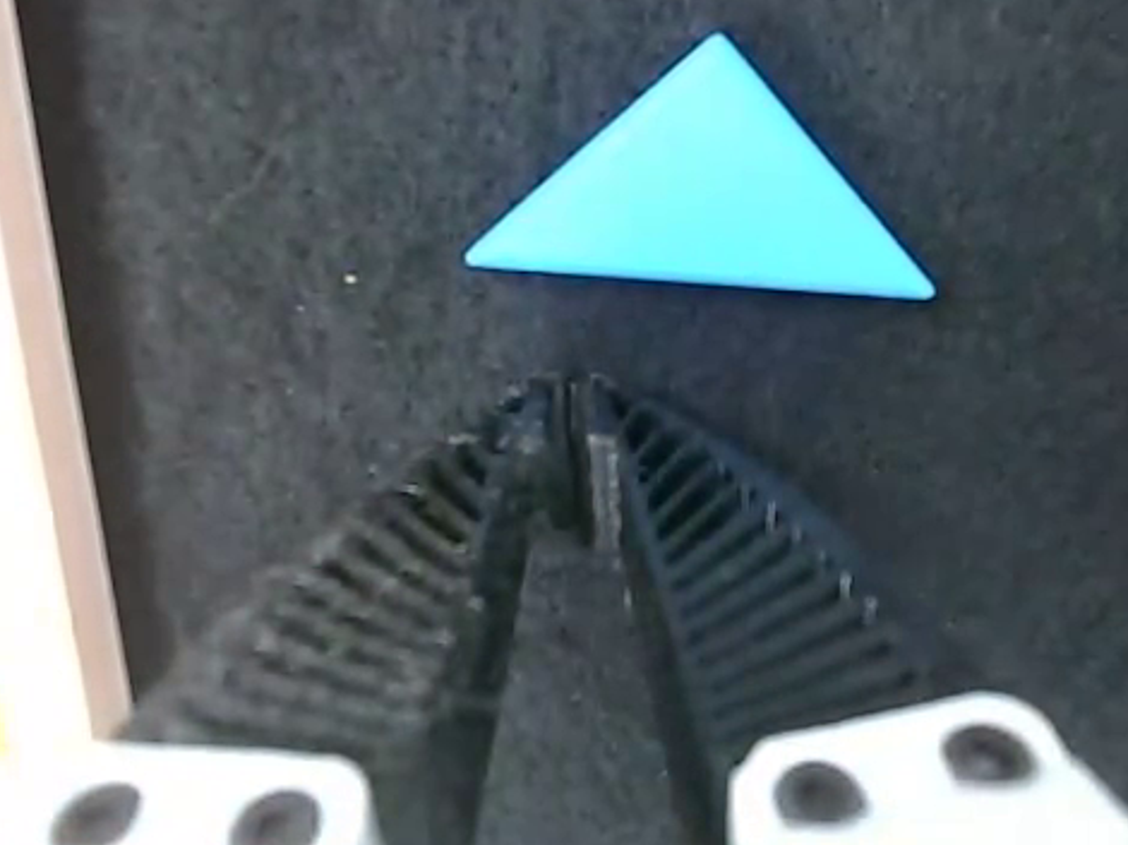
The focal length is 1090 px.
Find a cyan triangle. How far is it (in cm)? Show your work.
Location: (706, 183)
Opposite edges: (700, 282), (717, 35)
Span in the image = sqrt((717 - 700)**2 + (282 - 35)**2) = 248 px
True span ~ 2.4 cm
Depth = focal length * true span / span in the image = 1090 * 2.4 / 248 = 10.5 cm
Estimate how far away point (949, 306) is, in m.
0.119
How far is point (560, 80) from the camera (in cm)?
11.5
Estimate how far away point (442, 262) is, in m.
0.120
